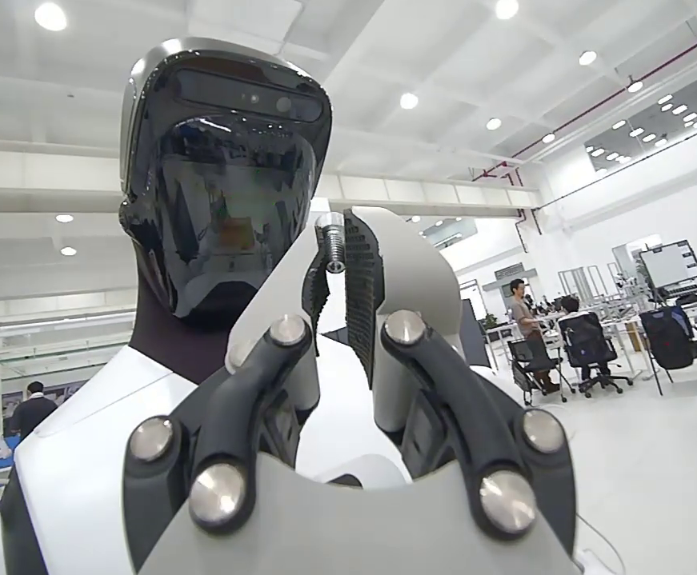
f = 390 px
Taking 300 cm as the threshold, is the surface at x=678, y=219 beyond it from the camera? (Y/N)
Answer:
Y
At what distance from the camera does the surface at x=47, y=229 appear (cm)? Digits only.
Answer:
486.6
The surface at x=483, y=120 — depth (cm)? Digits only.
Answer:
571.2
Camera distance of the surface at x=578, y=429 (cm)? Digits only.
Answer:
339.1
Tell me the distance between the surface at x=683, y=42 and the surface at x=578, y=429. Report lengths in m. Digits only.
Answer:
5.923
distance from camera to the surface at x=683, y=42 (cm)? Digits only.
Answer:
485.1
